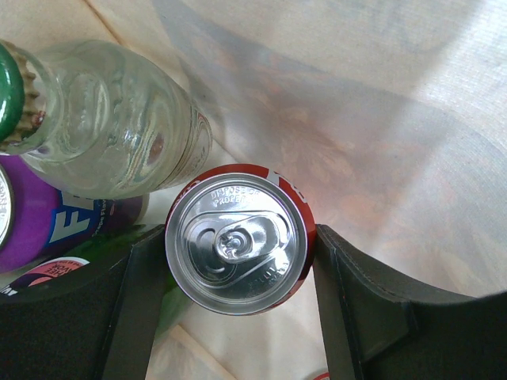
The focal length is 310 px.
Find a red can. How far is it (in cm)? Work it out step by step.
Location: (240, 227)
Opposite edges: (240, 164), (240, 314)
Size in pixels = 314 − 164 = 150 px
Real size ≈ 5.7 cm
Depth = focal length × real size ÷ size in pixels = 310 × 5.7 ÷ 150 = 11.8 cm
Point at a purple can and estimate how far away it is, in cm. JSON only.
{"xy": [44, 221], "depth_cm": 13.2}
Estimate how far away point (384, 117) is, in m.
0.11
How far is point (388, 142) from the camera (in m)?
0.12
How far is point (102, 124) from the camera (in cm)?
9.5
